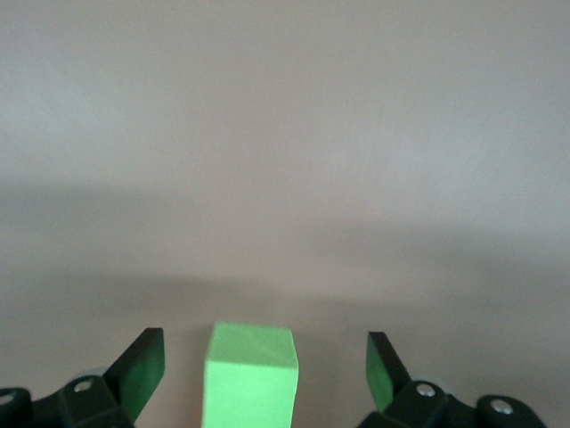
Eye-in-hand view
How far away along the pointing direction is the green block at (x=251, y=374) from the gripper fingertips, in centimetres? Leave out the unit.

5.5

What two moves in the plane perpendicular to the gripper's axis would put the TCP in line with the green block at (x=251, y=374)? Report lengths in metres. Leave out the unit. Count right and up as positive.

-0.013, -0.044

